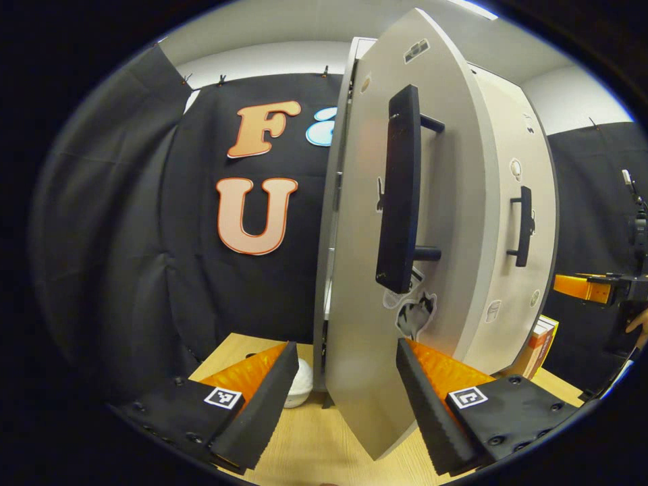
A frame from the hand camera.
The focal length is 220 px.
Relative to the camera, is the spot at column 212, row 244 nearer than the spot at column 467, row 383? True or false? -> False
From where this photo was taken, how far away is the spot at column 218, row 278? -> Approx. 80.1 centimetres
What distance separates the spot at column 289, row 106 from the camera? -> Approx. 70.8 centimetres
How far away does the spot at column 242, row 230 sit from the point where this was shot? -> Approx. 76.7 centimetres
